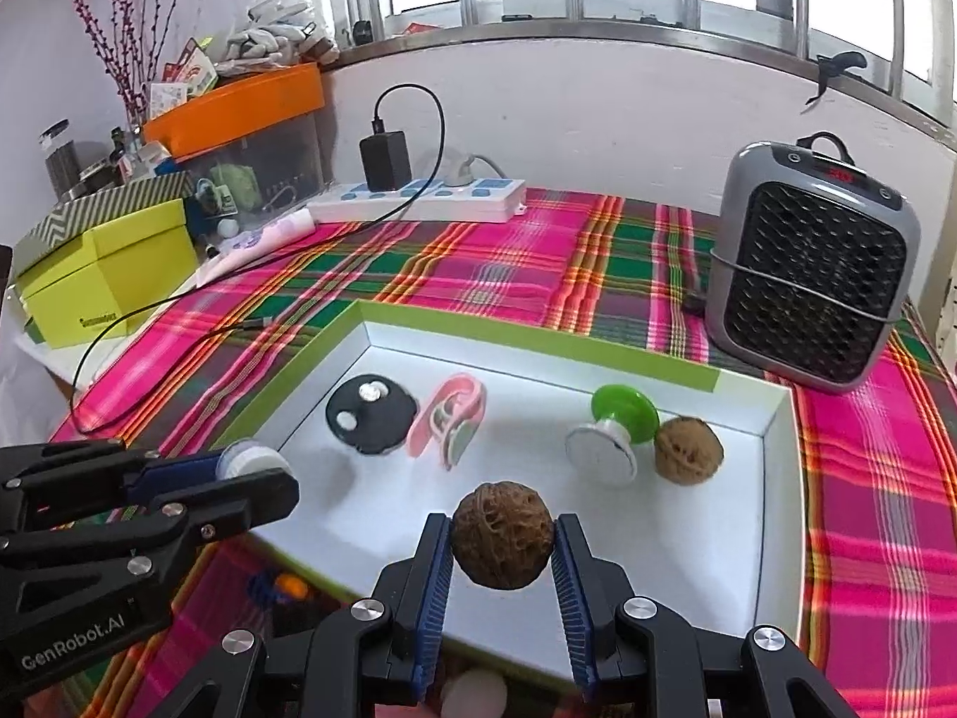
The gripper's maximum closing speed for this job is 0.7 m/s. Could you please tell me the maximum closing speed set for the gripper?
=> 0.7 m/s
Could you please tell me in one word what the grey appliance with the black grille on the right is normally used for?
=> Heating
how wide would u say the walnut @ (502, 545) is
[inches]
=> 1.1
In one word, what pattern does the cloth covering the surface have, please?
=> Plaid
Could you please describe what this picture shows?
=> A black robotic gripper holds a brown walnut over a shallow white box containing a few small objects, on a bright plaid cloth with a heater, a power strip and storage boxes behind.
Looking at this photo, what's the depth of the walnut @ (502, 545) (inches)?
=> 4.2
